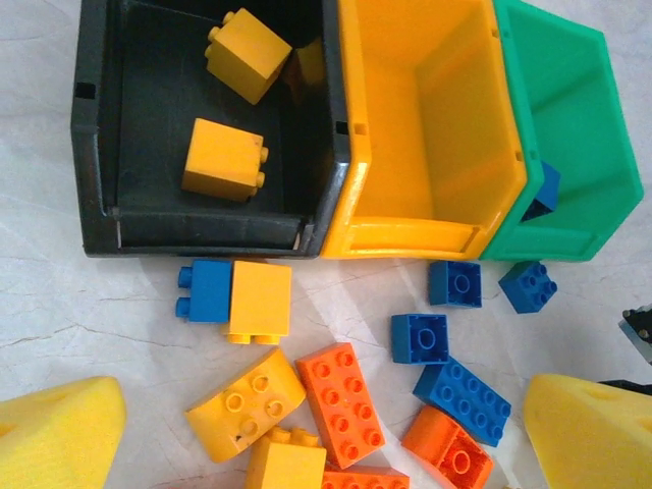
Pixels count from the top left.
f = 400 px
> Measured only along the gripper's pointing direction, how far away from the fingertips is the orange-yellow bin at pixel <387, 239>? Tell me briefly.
Approx. 0.153m.
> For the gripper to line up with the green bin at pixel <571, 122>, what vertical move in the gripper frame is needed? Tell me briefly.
0.019m up relative to the gripper axis.
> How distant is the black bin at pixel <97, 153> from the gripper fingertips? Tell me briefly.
Roughly 0.133m.
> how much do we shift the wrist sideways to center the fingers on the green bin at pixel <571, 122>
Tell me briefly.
0.211m to the right, more or less.
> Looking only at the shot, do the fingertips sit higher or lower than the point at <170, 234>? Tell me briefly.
The fingertips are lower in the shot.
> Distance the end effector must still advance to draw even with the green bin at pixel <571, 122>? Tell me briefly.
That'd be 0.277m.
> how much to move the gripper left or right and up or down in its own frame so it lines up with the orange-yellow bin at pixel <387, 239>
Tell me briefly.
Shift 0.041m to the right and 0.031m down.
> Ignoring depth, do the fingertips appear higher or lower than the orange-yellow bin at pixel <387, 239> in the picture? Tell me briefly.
The fingertips are lower in the picture.
